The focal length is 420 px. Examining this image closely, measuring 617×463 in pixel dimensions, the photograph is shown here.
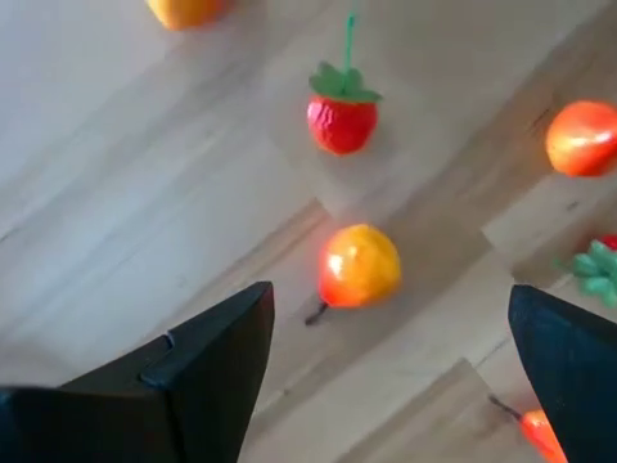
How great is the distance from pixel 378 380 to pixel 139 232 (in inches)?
4.71

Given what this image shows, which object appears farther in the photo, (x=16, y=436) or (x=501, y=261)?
(x=501, y=261)

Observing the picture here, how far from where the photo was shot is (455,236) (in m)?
0.177

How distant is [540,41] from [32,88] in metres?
0.199

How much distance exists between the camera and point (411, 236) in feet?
0.577

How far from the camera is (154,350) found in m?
0.072

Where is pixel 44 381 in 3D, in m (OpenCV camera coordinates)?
(-0.106, 0.061, 0.179)

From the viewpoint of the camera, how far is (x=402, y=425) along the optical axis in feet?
0.622

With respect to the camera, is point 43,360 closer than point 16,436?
No

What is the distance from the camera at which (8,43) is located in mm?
159

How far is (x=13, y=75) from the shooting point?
16.1 centimetres

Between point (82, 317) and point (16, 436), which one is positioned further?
point (82, 317)

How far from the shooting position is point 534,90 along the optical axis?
0.168 metres

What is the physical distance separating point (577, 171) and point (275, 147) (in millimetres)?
122

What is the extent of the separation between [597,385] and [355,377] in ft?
0.417

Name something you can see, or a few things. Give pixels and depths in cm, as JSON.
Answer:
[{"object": "orange-yellow fruit", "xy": [357, 265], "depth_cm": 15.0}, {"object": "strawberry", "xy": [342, 118], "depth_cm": 15.1}]

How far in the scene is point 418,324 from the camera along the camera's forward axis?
18.2 cm

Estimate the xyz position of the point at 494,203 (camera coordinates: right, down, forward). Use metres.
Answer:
(0.081, -0.012, 0.175)
